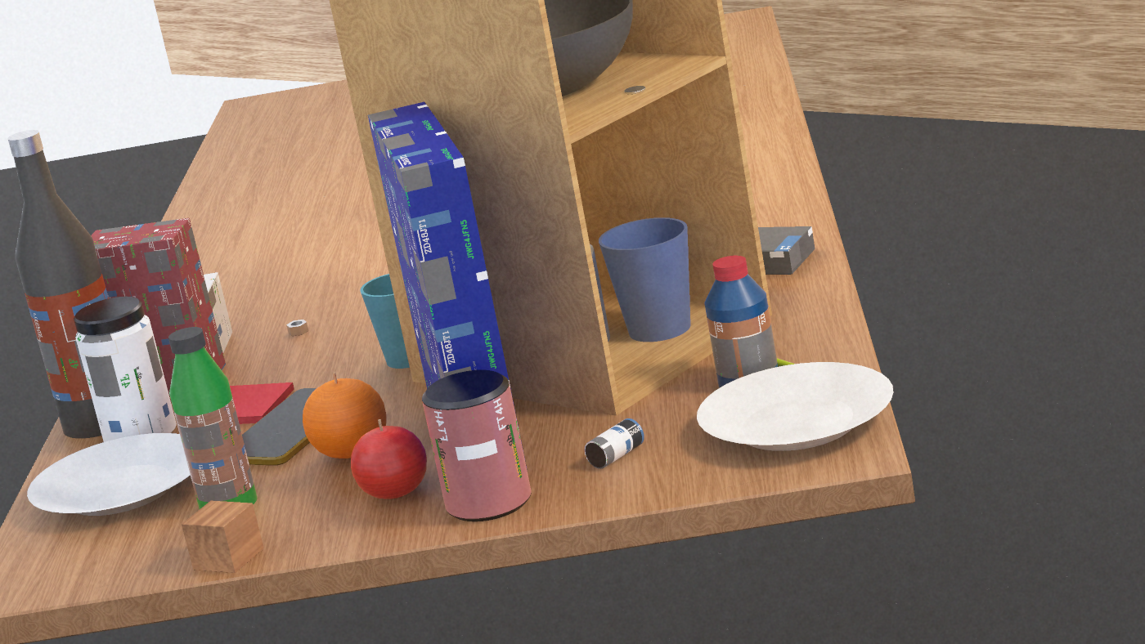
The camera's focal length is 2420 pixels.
> Estimate depth: the nut located at [297, 328]. I need it in m. Return JSON.
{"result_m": 2.53}
> Estimate depth: the surface at [502, 469]. I need it in m. Return JSON.
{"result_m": 2.01}
> Estimate depth: the plate located at [111, 476]. I need it in m. Return JSON.
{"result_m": 2.25}
> Estimate depth: the surface at [979, 336]. I need it in m. Return JSON.
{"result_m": 4.52}
> Estimate depth: the bottle located at [208, 422]. I need it in m. Return JSON.
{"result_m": 2.10}
> Estimate depth: the surface at [192, 465]. I need it in m. Return JSON.
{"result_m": 2.12}
> camera-to-surface at [668, 560] minus camera-to-surface at [581, 347] (m)? Return JSON.
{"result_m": 1.71}
> What's the distance to the surface at [487, 40] from the camera position (m)? Return JSON.
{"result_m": 2.10}
